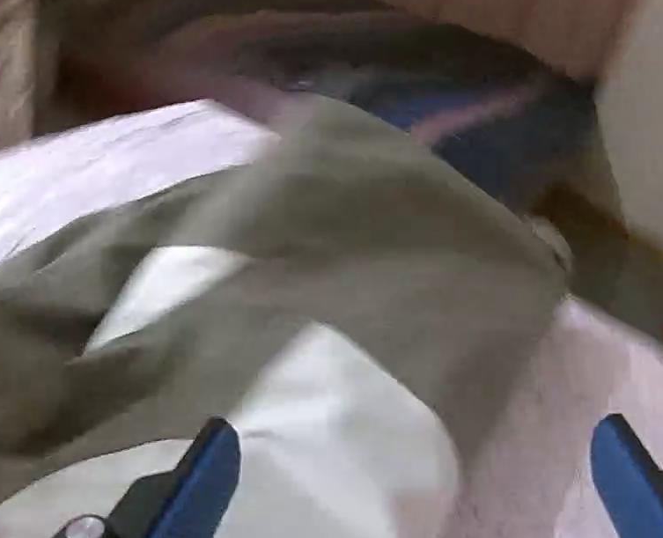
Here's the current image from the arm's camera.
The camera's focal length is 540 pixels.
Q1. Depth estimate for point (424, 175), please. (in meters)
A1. 0.31 meters.

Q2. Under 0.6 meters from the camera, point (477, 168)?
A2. No.

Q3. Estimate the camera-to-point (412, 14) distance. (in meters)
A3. 2.76 meters.

